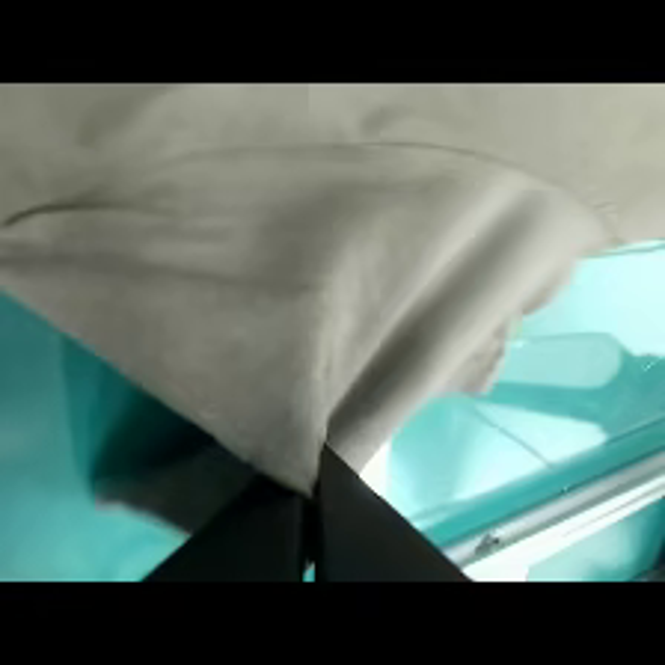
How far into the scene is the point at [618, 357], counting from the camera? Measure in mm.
About 392 mm.
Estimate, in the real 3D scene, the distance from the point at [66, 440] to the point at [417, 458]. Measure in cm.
About 16.5 cm.
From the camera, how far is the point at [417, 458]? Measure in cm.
About 33.1 cm.
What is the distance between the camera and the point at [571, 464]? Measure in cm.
About 41.3 cm.
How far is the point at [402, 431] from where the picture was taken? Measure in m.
About 0.316 m.
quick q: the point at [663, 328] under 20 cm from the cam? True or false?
False.
